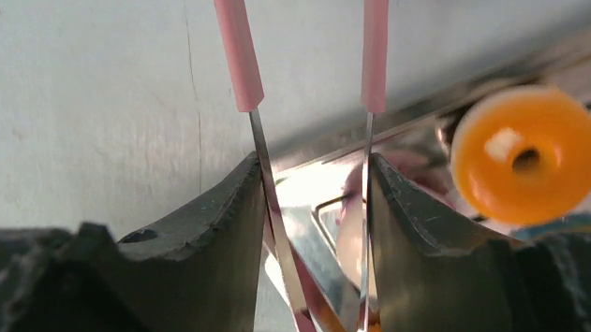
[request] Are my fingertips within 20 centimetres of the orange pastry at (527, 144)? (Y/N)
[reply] Y
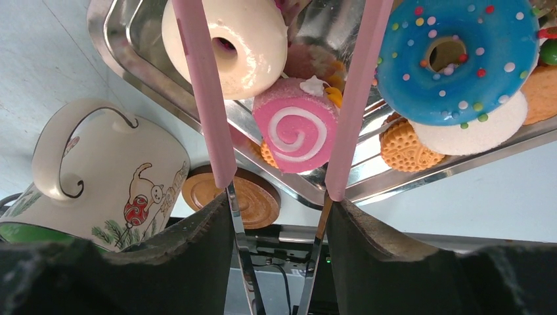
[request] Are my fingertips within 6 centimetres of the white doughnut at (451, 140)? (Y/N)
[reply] N
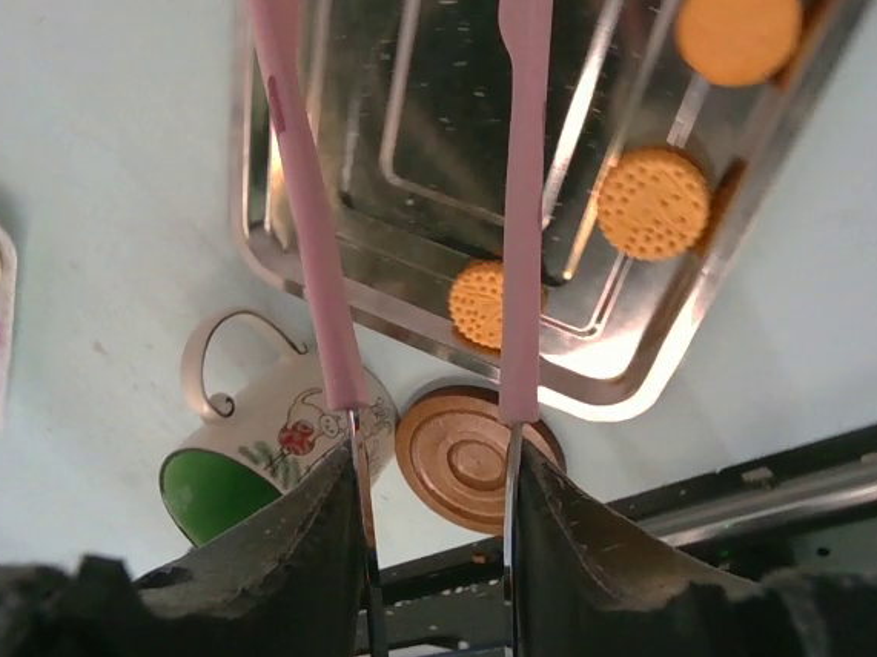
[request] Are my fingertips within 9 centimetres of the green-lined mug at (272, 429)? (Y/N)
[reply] N
